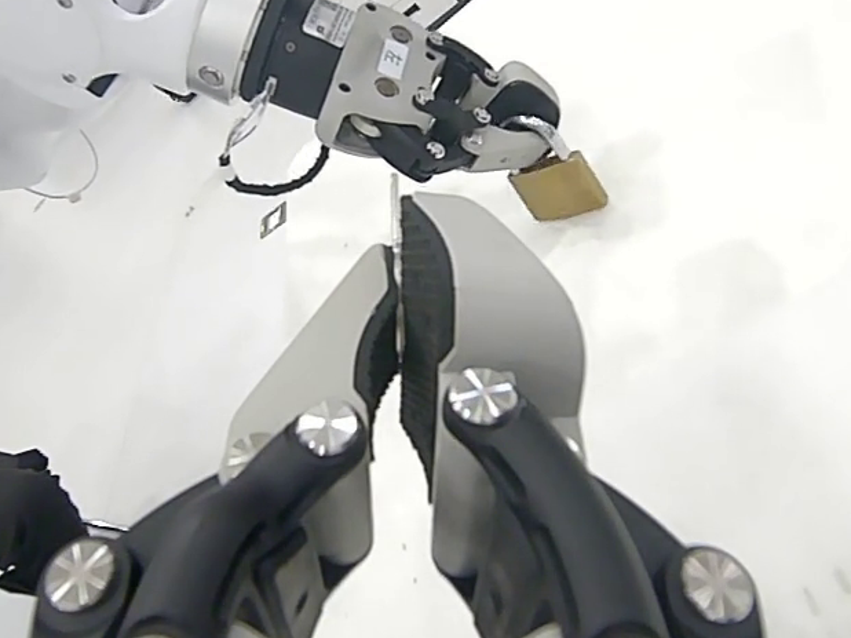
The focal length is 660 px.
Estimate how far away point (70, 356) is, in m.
3.116
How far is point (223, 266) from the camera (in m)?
2.701
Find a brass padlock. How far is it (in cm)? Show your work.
Position in the image: (561, 185)
Edge pixels: (515, 191), (575, 151)
Size in the image = sqrt((575 - 515)^2 + (191 - 151)^2) = 72 px
Real size ≈ 3.8 cm
Depth = focal length * real size / size in the image = 660 * 3.8 / 72 = 34.8 cm
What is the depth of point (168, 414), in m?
2.288
